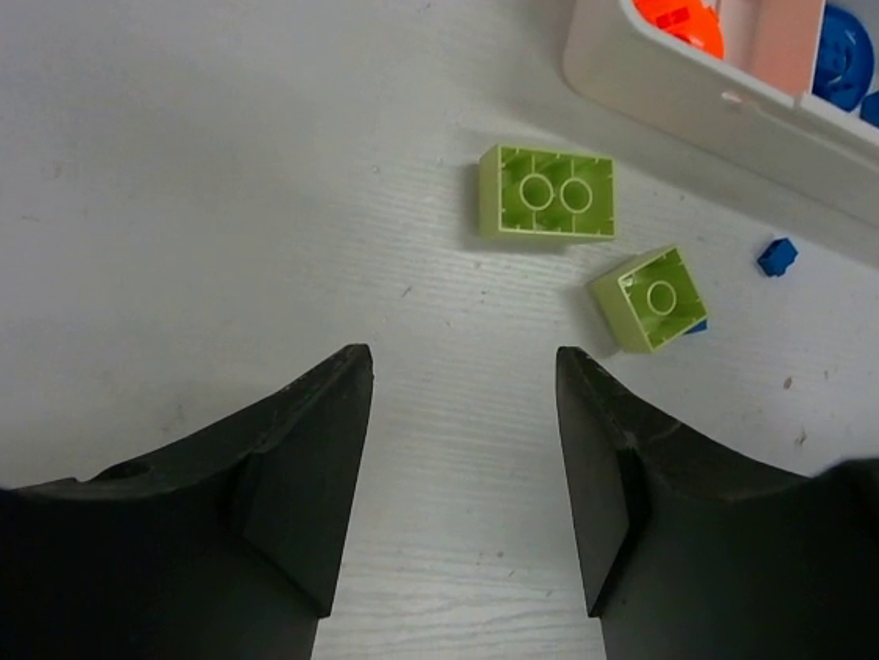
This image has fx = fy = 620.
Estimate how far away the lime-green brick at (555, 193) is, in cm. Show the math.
True span ≈ 5.0 cm
Edge pixels: (480, 193), (613, 193)
Span in the image = 613 − 480 = 133 px
Distance = focal length × true span ÷ span in the image = 620 × 5.0 ÷ 133 = 23.3 cm
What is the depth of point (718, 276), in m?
0.270
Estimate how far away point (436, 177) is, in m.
0.229
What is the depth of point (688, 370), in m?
0.260
